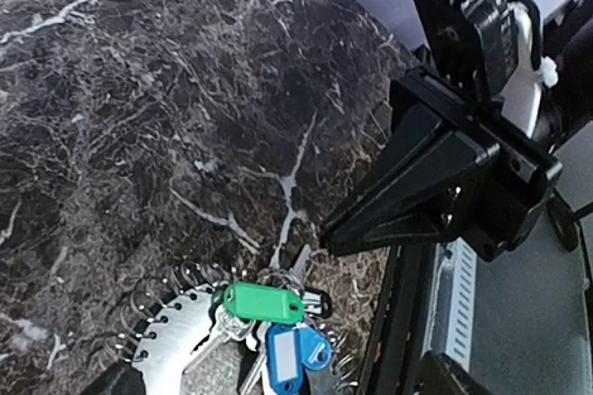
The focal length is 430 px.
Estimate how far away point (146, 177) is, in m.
0.26
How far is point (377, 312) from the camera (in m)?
0.32
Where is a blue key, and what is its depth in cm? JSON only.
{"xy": [287, 376], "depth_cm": 23.3}
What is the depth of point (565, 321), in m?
0.52
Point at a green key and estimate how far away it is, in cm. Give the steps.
Position in the image: (247, 300)
Endpoints: (261, 321), (266, 287)
Apparent span = √((266 - 261)² + (321 - 287)²) = 34 px
True span ≈ 2.0 cm
Depth = focal length × true span / apparent span = 430 × 2.0 / 34 = 25.3 cm
